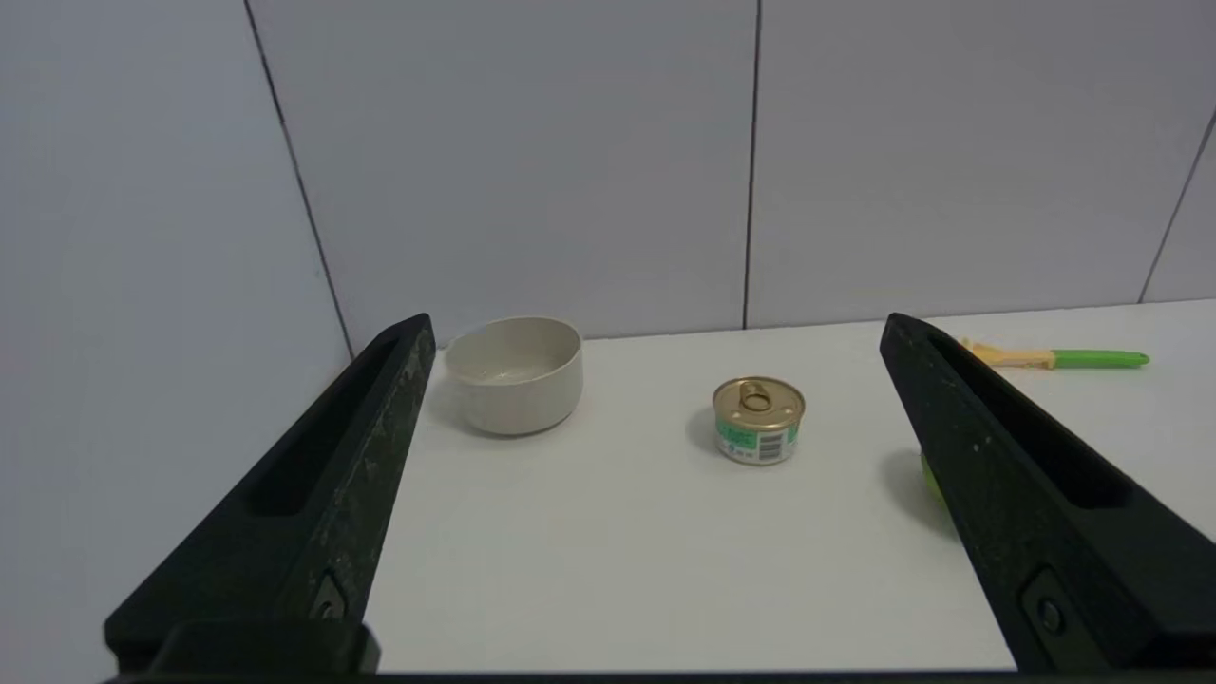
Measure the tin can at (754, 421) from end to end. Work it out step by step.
Actual span ≈ 5.9 cm
Opposite edges: (715, 421), (801, 421)
Apparent span = 801 - 715 = 86 px
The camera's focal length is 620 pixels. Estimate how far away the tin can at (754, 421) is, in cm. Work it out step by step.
Distance = focal length × actual span / apparent span = 620 × 5.9 / 86 = 42.5 cm
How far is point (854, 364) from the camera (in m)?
0.549
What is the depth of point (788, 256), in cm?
58.8
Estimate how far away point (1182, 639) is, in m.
0.062
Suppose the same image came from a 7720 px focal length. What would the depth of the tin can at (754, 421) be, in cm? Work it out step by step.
Distance = focal length × actual span / apparent span = 7720 × 5.9 / 86 = 529.6 cm
